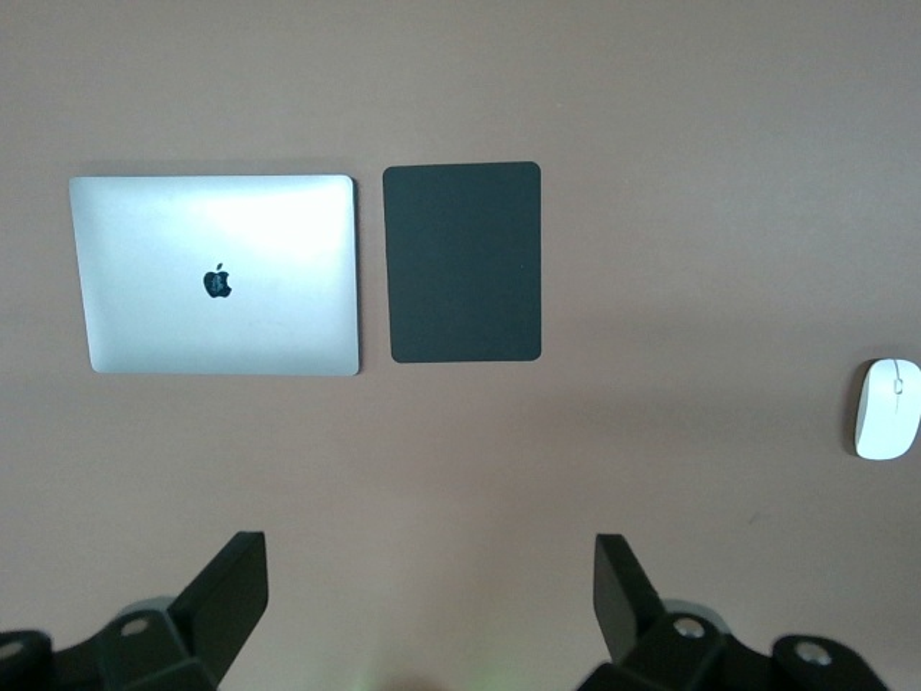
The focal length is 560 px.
(1) Would turning the camera left swing it toward or away from the mouse?
Solution: Away from.
(2) Suppose the planner flips the frame vertically. Which side, right or left, holds the silver laptop?
Solution: Left.
(3) Gust hitting the mouse on its outward-facing side: would it move left or right in the photo?
Solution: Left.
